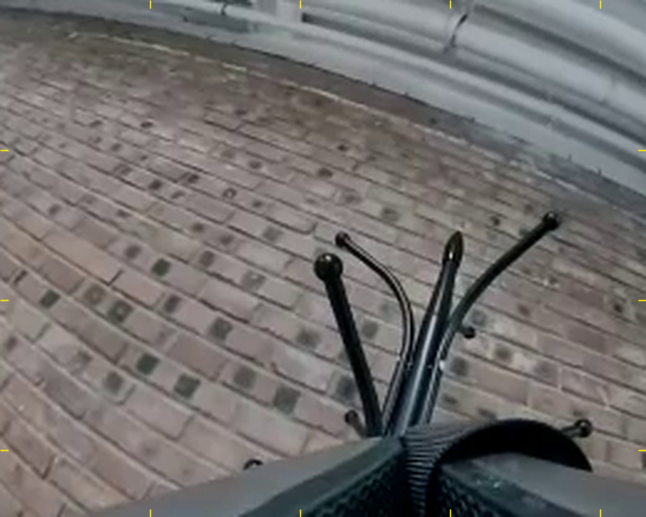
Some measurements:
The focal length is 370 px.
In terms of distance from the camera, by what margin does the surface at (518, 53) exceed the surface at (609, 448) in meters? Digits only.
0.352

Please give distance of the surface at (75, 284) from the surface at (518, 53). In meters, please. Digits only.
1.252

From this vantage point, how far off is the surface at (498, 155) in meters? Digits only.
1.062

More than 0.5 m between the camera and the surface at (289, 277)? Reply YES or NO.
YES.

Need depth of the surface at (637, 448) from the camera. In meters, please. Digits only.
0.540

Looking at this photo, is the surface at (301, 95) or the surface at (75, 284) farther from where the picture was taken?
surface at (301, 95)

